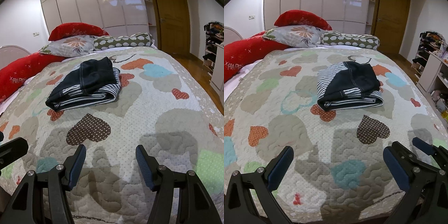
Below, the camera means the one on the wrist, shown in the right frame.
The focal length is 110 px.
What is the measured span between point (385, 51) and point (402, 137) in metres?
3.119

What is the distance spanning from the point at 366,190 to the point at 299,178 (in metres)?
0.117

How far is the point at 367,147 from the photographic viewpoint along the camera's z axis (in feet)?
0.613

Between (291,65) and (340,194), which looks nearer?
(340,194)

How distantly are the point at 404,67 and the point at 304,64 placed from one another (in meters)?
2.454

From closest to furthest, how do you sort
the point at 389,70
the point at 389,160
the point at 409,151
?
the point at 389,160 < the point at 409,151 < the point at 389,70

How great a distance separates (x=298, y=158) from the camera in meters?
0.170

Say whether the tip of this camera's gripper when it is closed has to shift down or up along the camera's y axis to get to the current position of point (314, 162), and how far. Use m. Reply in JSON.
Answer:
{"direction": "down", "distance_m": 0.049}

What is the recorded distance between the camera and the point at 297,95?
0.281 metres

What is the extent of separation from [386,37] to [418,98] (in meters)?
2.856

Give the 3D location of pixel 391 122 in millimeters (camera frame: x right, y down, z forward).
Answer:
(132, 25, 229)

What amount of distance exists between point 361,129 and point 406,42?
3253 mm

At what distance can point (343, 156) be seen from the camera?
0.579ft

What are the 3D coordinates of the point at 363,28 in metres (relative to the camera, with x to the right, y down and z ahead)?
(0.532, -1.671, 1.564)

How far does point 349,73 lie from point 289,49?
2.045 ft

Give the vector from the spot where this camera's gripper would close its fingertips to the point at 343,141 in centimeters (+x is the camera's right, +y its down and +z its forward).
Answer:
(1.1, 1.6, 6.7)

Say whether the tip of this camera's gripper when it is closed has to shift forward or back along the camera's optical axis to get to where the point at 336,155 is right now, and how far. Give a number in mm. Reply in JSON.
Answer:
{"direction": "forward", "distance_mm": 49}

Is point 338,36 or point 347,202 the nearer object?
point 347,202

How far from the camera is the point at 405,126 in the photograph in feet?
0.727

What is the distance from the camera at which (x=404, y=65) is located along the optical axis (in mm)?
2015

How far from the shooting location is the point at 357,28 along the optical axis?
1584mm

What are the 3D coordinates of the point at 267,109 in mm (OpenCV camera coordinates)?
(-185, -7, 242)

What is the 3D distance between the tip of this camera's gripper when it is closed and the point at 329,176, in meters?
0.075

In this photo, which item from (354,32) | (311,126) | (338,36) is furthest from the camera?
(354,32)

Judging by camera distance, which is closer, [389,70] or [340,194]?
[340,194]

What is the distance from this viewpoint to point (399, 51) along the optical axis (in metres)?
2.378

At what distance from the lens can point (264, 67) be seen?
0.423 m
